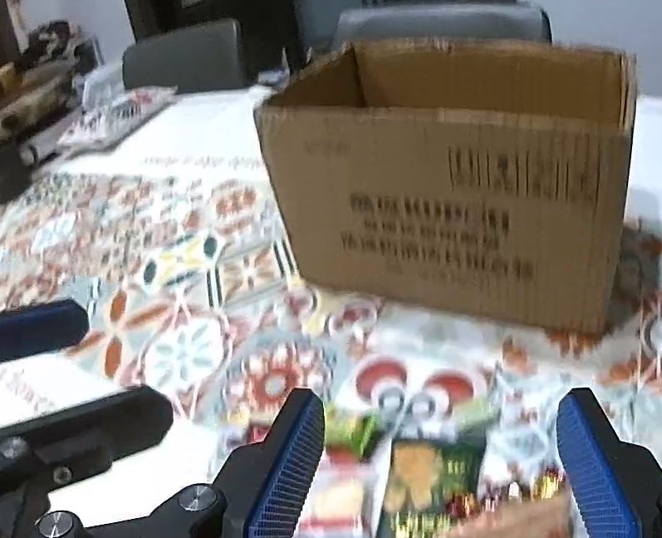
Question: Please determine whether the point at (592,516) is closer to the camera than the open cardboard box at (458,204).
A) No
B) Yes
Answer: B)

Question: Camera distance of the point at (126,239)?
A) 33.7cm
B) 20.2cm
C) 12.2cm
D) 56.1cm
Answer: D)

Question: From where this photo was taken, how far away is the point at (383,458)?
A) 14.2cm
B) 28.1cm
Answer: B)

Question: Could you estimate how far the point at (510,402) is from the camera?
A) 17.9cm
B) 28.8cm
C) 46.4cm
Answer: B)

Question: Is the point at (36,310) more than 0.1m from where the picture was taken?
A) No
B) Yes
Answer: B)

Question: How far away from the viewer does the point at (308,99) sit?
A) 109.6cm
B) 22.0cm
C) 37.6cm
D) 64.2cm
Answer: C)

